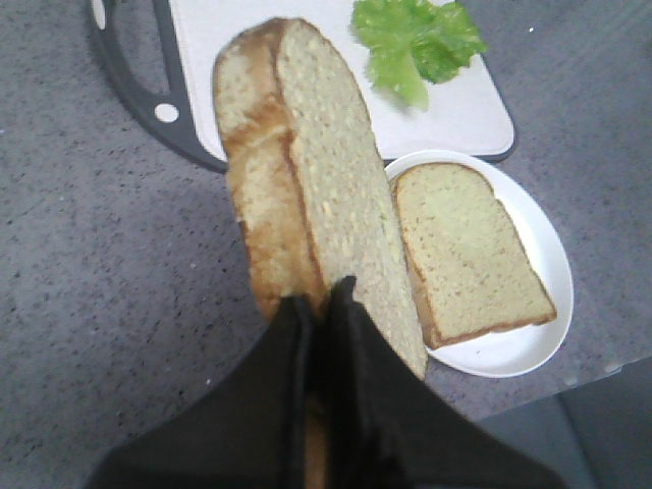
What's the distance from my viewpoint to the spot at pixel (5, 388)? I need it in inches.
The spot at pixel (5, 388) sits about 10.1 inches away.
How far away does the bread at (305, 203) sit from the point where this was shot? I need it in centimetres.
Maybe 12.0 centimetres.
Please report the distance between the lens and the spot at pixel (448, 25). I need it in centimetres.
Roughly 48.1 centimetres.
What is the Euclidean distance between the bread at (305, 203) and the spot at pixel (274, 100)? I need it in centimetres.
2.7 centimetres or so.
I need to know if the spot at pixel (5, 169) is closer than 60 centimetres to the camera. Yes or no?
Yes.
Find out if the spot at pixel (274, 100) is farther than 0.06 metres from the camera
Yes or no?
Yes.
